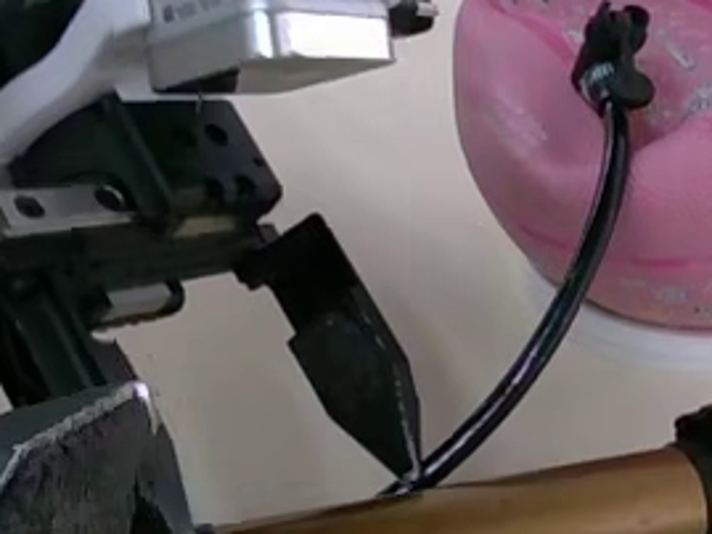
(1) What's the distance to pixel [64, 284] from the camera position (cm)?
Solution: 22.7
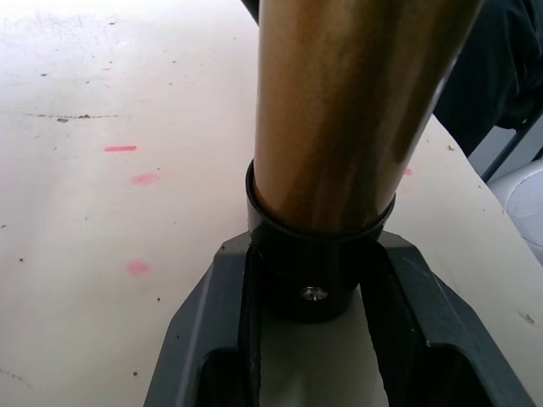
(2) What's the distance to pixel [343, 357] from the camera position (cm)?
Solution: 8.6
